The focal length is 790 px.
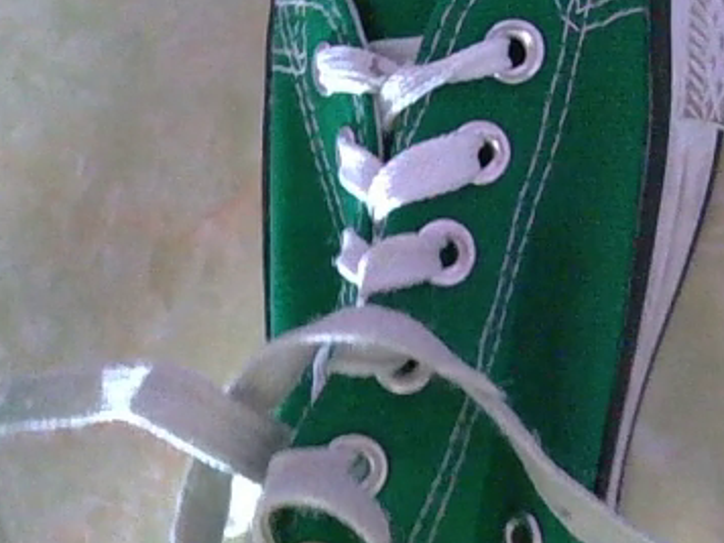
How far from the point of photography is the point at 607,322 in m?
0.118

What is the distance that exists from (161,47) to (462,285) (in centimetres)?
14.6

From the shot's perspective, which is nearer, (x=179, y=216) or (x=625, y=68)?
(x=625, y=68)

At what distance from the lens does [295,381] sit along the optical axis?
0.384ft

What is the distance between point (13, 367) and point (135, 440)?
63 millimetres

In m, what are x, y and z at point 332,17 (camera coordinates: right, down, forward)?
(-0.005, -0.045, 0.142)

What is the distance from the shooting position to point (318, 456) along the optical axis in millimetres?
112

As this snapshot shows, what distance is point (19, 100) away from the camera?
0.879 feet

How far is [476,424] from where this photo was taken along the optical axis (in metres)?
0.118

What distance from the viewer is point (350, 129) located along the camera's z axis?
5.63 inches

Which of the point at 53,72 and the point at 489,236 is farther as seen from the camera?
the point at 53,72

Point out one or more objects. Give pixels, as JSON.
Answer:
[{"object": "white lace", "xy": [121, 405]}]

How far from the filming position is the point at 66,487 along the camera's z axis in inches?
9.50

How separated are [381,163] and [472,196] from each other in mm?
16

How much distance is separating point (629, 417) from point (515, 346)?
0.028m

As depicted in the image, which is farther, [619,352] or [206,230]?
[206,230]

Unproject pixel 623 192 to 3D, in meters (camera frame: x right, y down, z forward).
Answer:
(0.040, -0.012, 0.119)

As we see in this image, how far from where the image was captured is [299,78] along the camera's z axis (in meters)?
0.158
